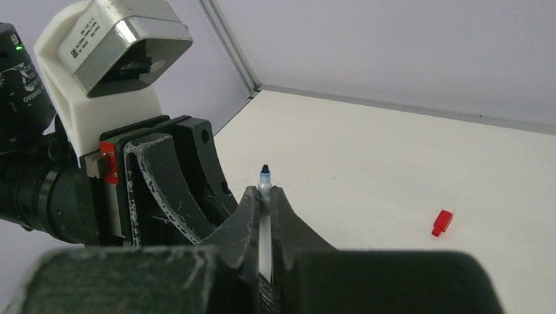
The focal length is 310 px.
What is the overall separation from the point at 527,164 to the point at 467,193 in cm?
8.3

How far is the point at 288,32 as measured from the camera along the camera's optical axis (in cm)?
64.0

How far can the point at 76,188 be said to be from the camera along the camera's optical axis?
13.5 cm

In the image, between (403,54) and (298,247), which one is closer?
(298,247)

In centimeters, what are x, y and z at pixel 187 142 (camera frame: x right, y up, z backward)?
(-4.9, 0.8, -16.6)

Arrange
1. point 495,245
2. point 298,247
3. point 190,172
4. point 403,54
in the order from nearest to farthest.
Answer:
point 298,247 < point 190,172 < point 495,245 < point 403,54

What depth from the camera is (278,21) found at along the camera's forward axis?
2.077 feet

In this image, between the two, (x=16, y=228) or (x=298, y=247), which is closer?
(x=298, y=247)

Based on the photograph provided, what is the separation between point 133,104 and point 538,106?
51.4 centimetres

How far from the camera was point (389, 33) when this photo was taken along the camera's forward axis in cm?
49.7

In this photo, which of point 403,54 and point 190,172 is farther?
point 403,54

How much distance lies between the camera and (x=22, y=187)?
0.542 ft

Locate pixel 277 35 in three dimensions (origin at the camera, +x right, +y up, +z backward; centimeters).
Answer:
(-0.2, 26.0, -66.8)

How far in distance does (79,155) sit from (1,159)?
2.80 inches

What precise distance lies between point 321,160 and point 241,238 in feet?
1.56

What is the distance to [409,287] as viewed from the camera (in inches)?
1.28

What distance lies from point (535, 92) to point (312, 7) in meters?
0.36

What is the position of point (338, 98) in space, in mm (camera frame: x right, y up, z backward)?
(129, 126, -675)

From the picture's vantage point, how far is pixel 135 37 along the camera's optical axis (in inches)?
4.25

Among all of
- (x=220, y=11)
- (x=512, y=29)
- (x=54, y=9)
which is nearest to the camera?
(x=512, y=29)

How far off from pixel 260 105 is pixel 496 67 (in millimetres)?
475

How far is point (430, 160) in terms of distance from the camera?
1.533 feet

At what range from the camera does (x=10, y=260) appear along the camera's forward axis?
1.963 feet
